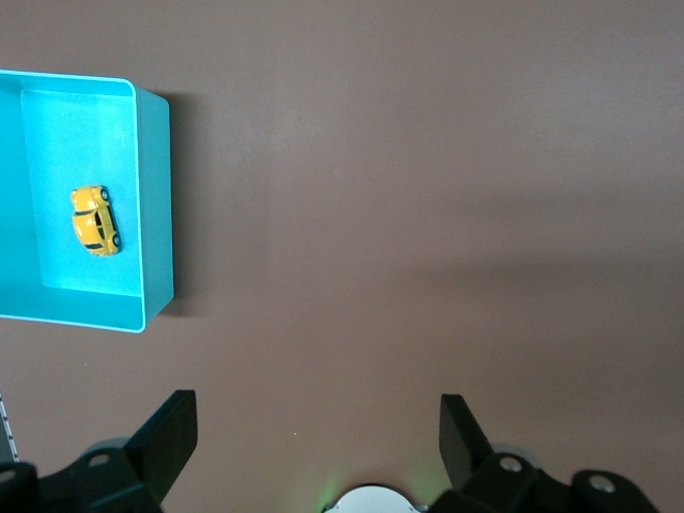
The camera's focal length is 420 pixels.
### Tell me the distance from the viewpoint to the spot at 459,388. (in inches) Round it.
26 inches

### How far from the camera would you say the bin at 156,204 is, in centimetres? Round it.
56 centimetres

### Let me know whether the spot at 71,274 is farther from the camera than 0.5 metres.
Yes

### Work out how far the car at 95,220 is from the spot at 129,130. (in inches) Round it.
5 inches

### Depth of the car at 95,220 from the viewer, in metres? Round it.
0.59 metres

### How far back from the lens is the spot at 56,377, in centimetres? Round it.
71 centimetres

